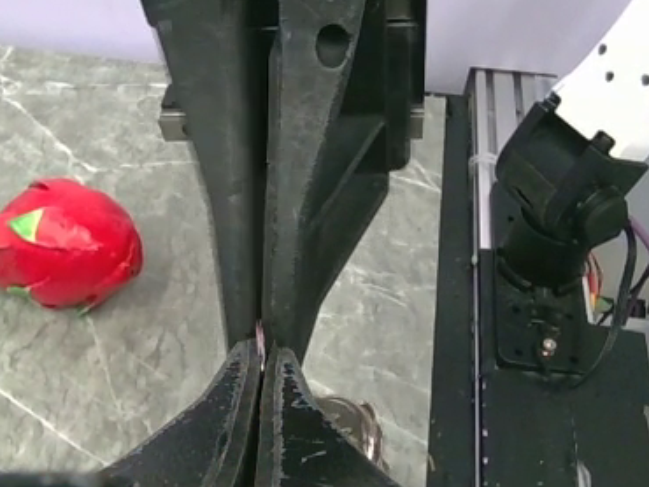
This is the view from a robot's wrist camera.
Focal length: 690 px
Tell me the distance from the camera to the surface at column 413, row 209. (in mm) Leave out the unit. 620
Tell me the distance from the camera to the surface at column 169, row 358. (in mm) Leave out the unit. 496
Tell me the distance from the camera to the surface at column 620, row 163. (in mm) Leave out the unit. 443
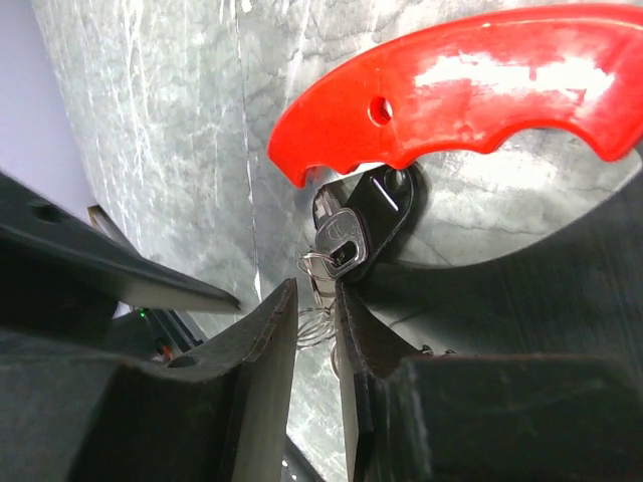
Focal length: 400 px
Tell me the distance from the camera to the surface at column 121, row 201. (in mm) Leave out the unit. 453
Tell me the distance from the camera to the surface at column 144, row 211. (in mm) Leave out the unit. 380
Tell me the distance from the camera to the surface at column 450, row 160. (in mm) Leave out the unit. 104
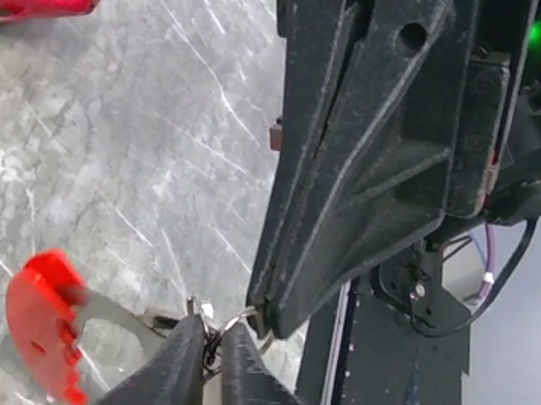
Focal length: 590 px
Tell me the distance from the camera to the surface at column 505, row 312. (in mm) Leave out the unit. 556
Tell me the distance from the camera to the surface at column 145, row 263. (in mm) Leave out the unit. 334
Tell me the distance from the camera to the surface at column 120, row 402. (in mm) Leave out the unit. 88
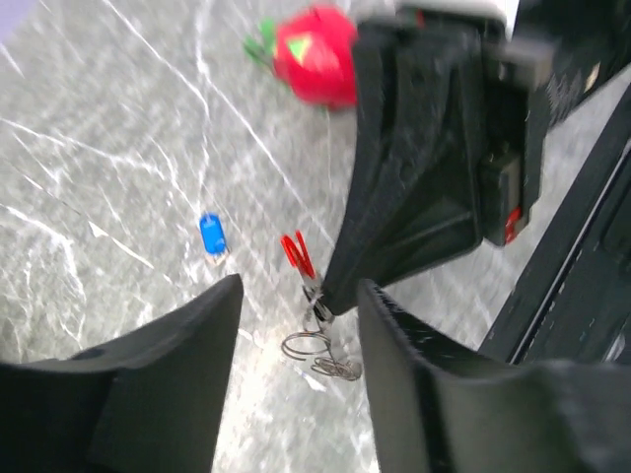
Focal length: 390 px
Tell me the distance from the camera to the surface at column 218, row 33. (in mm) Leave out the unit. 479
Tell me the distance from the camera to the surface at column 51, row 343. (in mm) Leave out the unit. 423
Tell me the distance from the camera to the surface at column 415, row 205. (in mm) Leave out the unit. 168
